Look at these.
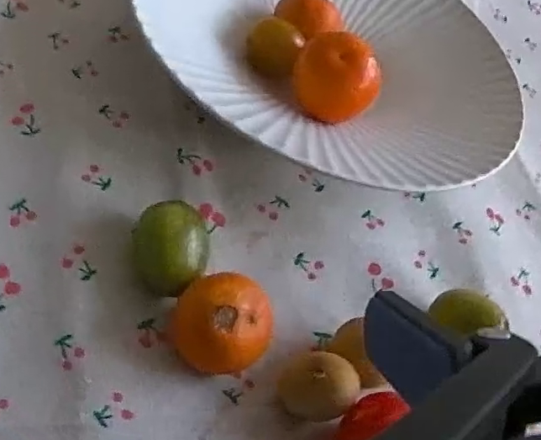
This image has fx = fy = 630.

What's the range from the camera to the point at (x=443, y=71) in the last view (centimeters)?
The camera is separated from the point at (x=443, y=71) in the last view by 33.6 centimeters.
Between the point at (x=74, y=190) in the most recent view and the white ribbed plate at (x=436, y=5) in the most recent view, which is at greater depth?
When the point at (x=74, y=190) in the most recent view and the white ribbed plate at (x=436, y=5) in the most recent view are compared by camera distance, the farther is the white ribbed plate at (x=436, y=5) in the most recent view.
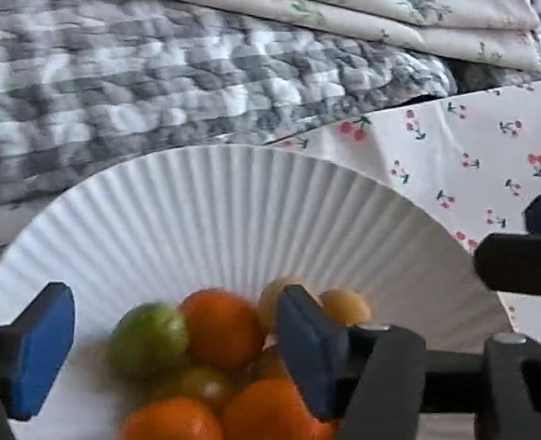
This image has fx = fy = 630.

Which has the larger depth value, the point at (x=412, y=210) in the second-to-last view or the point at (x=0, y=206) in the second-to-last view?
Of the point at (x=412, y=210) in the second-to-last view and the point at (x=0, y=206) in the second-to-last view, the one sitting further away is the point at (x=412, y=210) in the second-to-last view.
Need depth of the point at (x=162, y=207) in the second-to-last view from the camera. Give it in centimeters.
The estimated depth of the point at (x=162, y=207) in the second-to-last view from the camera is 22.0 centimeters.
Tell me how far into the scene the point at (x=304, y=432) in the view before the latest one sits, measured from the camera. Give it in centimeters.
The picture puts the point at (x=304, y=432) in the view before the latest one at a depth of 21.3 centimeters.
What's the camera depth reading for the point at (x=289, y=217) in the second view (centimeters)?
The distance between the lens and the point at (x=289, y=217) in the second view is 28.5 centimeters.
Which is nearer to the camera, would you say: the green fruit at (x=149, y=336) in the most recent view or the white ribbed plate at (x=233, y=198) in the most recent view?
Weighing the green fruit at (x=149, y=336) in the most recent view against the white ribbed plate at (x=233, y=198) in the most recent view for camera distance, the nearer is the green fruit.
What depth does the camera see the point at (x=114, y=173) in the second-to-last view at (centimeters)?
The point at (x=114, y=173) in the second-to-last view sits 24.6 centimeters from the camera.
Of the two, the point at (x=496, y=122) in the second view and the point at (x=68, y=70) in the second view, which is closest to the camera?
Between the point at (x=68, y=70) in the second view and the point at (x=496, y=122) in the second view, the nearer to the camera turns out to be the point at (x=68, y=70) in the second view.
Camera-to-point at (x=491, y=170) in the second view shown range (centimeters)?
The camera's distance to the point at (x=491, y=170) in the second view shown comes out to 36.3 centimeters.
